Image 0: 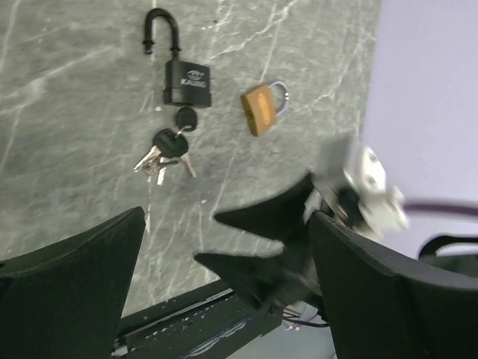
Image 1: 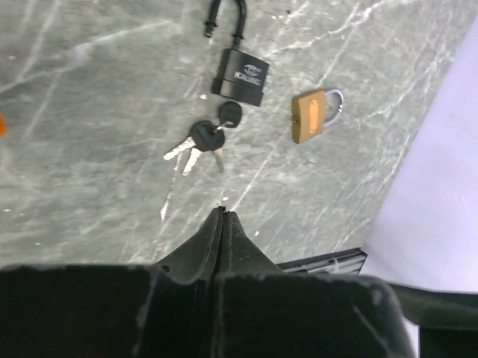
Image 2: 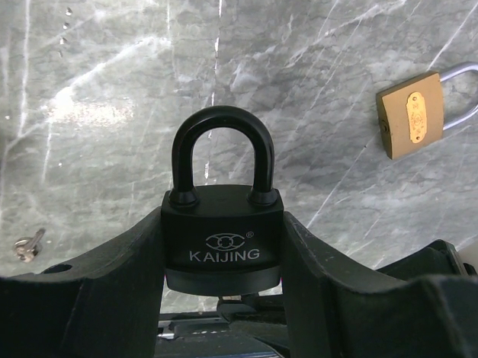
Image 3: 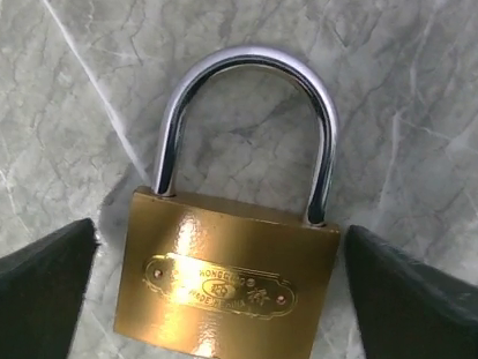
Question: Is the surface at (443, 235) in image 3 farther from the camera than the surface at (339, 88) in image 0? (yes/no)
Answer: No.

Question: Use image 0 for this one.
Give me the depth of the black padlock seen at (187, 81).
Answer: 13.2 inches.

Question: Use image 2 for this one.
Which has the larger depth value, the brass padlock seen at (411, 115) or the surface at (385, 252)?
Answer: The surface at (385, 252).

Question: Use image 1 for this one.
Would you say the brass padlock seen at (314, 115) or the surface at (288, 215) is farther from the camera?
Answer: The surface at (288, 215).

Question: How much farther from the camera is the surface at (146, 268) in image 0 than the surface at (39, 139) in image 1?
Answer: 5.1 inches.

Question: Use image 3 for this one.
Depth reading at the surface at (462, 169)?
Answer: 5.8 inches.

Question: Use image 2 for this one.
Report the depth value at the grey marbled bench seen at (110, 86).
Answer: 9.0 inches.

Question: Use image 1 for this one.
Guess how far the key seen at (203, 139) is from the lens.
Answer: 12.7 inches.

